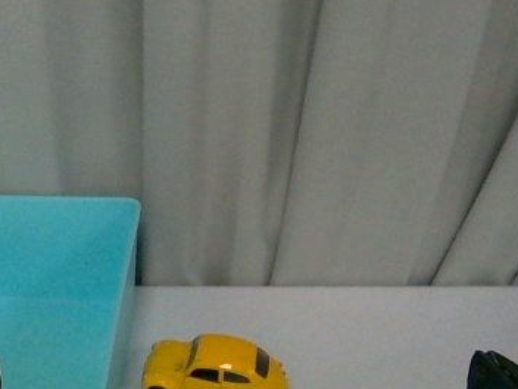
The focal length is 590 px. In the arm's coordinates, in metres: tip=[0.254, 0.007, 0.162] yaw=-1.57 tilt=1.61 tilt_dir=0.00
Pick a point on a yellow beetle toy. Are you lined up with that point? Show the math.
Yellow beetle toy: pixel (217, 373)
Going straight down, the gripper lands: below the image
Offset right in the image ≈ 0.029 m
Offset up in the image ≈ 0.241 m
Image right, in the arm's axes = (cos(yaw), sin(yaw)) = (cos(-1.57), sin(-1.57)) = (0.001, -1.000)
Image up, in the arm's axes = (-sin(yaw), cos(yaw)) = (1.000, 0.001)
Move = offset right × image right + offset up × image up = 0.029 × (0.001, -1.000) + 0.241 × (1.000, 0.001) = (0.241, -0.029) m
Goal = tip + move = (0.254, 0.007) + (0.241, -0.029) = (0.495, -0.022) m
Distance to move = √(0.241² + (-0.029)²) = 0.243 m
Lined up (within 0.02 m)? 0.243 ≥ 0.02, so no
